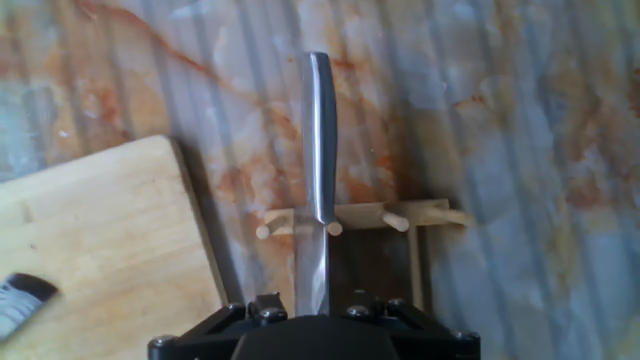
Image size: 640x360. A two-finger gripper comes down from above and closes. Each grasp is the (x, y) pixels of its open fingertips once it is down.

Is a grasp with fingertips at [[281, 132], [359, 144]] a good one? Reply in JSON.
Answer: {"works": true}

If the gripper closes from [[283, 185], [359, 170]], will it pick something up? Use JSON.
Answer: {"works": true}

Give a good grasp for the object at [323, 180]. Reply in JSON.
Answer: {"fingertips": [[286, 163], [353, 181]]}

